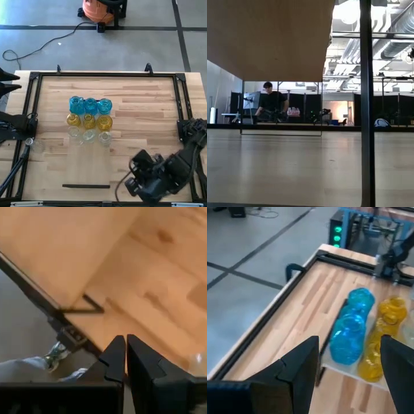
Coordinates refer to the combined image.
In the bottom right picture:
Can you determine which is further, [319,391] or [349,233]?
[349,233]

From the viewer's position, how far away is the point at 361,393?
1.693 feet

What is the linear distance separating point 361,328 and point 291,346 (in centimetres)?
33.1

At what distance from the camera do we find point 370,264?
94.8cm

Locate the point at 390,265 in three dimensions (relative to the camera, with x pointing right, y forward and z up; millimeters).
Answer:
(379, 844, 212)

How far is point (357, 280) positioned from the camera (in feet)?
2.881

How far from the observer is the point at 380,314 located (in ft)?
1.432

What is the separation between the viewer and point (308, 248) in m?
2.805

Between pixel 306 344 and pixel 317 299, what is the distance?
69.9 cm

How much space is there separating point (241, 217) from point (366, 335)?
12.047ft

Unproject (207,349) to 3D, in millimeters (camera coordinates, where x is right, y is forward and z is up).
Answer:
(-822, 1609, -313)

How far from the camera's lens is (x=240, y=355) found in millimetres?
600

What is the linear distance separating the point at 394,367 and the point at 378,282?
2.810ft

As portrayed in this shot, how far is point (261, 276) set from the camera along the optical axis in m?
2.310

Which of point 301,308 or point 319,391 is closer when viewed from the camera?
point 319,391

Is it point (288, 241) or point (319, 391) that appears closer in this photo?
point (319, 391)

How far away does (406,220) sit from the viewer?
146.8 cm

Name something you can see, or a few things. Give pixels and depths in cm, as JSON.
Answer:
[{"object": "shelf", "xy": [347, 371], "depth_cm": 41.0}]
